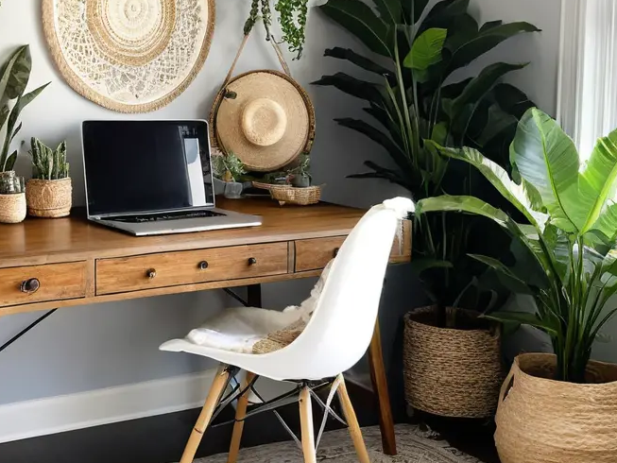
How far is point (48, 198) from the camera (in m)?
2.664
